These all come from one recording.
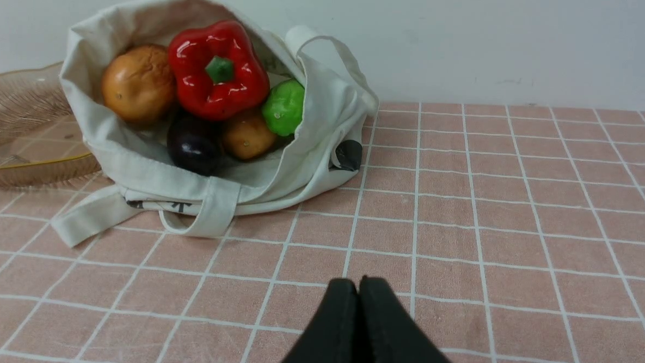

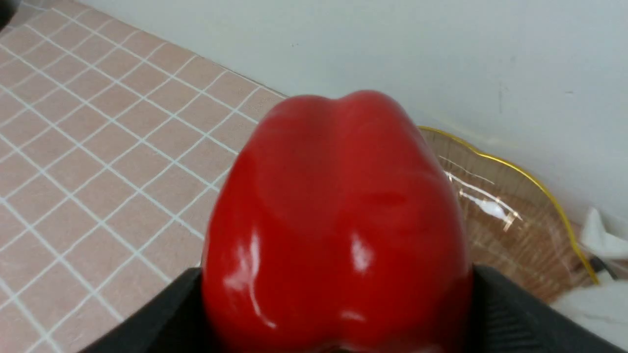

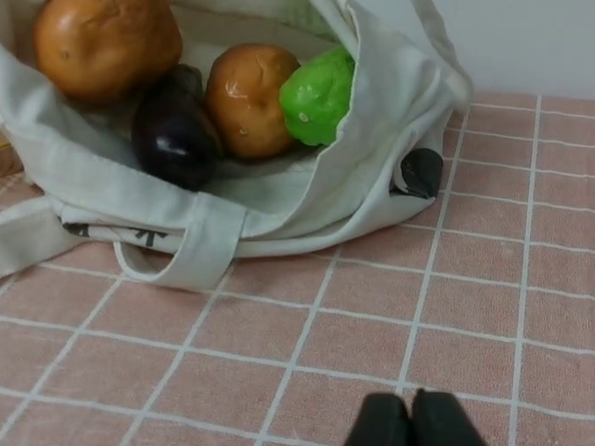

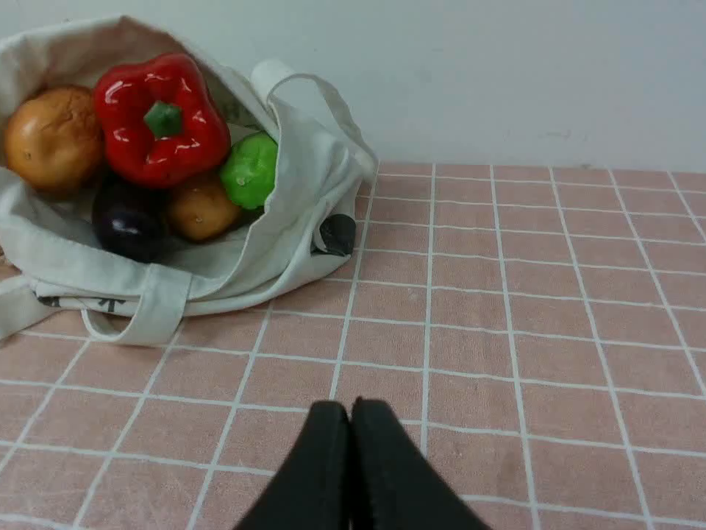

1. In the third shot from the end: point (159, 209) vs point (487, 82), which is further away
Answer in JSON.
{"answer": "point (159, 209)"}
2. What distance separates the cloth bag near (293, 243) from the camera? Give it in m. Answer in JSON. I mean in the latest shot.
{"answer_m": 0.41}
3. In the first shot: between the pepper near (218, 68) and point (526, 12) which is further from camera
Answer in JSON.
{"answer": "point (526, 12)"}
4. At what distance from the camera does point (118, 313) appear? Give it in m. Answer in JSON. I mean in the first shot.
{"answer_m": 0.32}
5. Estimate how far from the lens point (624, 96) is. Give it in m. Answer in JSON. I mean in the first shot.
{"answer_m": 0.56}
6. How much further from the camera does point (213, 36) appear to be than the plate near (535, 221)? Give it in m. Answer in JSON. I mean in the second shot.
{"answer_m": 0.13}
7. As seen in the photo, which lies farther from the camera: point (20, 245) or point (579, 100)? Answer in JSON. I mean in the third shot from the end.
{"answer": "point (20, 245)"}
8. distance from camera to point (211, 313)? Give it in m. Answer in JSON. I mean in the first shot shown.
{"answer_m": 0.32}
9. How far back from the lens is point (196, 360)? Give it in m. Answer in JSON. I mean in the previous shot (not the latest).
{"answer_m": 0.35}
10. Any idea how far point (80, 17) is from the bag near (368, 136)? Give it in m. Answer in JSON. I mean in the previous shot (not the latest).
{"answer_m": 0.15}
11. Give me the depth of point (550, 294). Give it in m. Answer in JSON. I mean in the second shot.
{"answer_m": 0.30}
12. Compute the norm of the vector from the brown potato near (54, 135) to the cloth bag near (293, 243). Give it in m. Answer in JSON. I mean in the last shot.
{"answer_m": 0.15}
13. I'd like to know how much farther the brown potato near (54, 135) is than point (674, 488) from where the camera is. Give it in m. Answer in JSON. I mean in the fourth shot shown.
{"answer_m": 0.06}
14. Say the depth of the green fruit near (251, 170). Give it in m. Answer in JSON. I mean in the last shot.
{"answer_m": 0.43}
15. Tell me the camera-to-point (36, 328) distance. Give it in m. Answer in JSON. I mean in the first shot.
{"answer_m": 0.31}
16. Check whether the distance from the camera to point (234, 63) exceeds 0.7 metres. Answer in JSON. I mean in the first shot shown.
{"answer": false}
